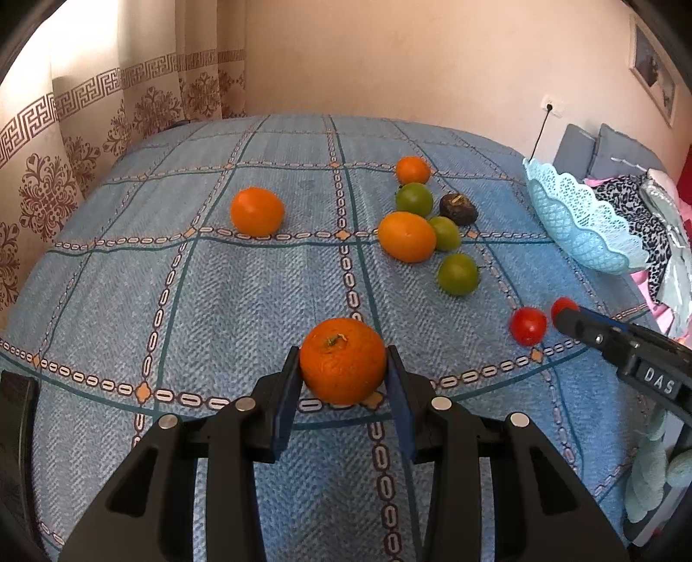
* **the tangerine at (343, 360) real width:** 0.035 m
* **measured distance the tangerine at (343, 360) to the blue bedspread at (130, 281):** 0.174 m
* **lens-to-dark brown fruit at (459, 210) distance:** 0.227 m
